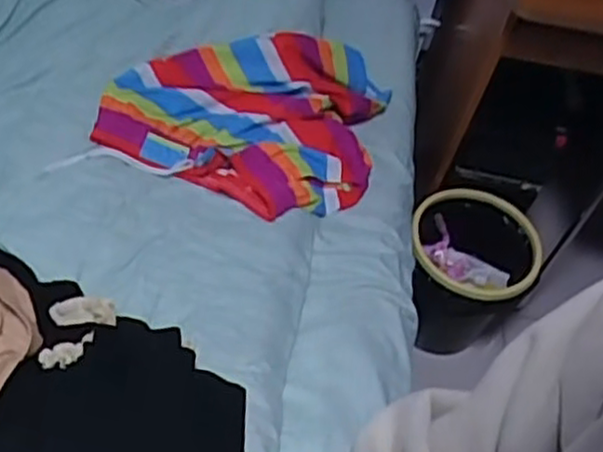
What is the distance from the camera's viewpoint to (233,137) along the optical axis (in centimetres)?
121.2

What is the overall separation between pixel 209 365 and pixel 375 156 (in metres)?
0.526

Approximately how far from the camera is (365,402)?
1058 mm

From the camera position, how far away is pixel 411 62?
1.976m

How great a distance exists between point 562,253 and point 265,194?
2.630ft

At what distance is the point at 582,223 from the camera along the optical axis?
5.095ft

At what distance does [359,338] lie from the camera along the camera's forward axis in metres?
1.114

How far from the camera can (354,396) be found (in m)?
1.056

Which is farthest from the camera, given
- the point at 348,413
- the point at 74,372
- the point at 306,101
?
the point at 306,101

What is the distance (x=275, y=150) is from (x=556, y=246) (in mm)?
738

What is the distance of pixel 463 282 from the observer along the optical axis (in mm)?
1585

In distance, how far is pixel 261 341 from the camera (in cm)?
102.9

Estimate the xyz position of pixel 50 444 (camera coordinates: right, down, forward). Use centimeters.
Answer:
(-29.7, 25.9, 84.0)

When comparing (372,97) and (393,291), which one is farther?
(372,97)

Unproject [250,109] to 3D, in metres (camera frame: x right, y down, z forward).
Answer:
(-0.086, -0.199, 1.233)

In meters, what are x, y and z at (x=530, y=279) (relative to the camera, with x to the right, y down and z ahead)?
(0.450, 0.105, 1.465)

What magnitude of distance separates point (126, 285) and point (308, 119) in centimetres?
43.6

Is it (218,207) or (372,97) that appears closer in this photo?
(218,207)

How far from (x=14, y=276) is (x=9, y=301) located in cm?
4.9

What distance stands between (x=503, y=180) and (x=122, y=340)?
0.963 meters

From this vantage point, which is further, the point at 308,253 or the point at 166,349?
the point at 308,253

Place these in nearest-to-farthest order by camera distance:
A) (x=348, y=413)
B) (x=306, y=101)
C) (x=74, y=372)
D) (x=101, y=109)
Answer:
(x=74, y=372) → (x=348, y=413) → (x=101, y=109) → (x=306, y=101)

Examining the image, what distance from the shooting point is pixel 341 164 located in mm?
1259
